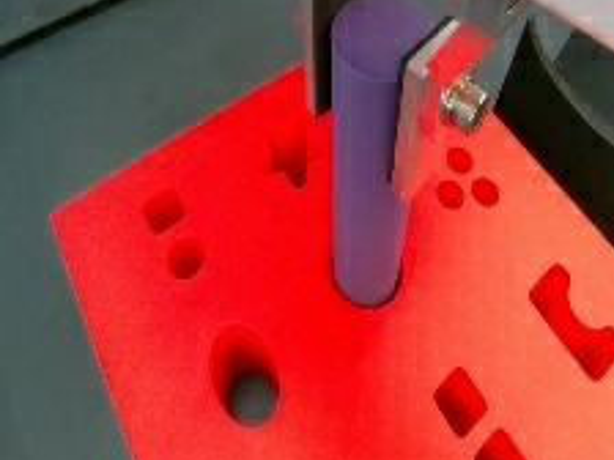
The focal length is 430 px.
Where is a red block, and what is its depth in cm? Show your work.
Pixel: (516, 376)
Opposite edges: (122, 426), (612, 251)
Span in pixels = √((612 - 122)² + (426 - 251)²) = 520 px
Actual span ≈ 23.9 cm
Distance = focal length · actual span / span in pixels = 430 · 23.9 / 520 = 19.8 cm
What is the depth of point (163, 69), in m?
0.318
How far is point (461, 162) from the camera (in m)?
0.248
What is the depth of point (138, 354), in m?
0.183
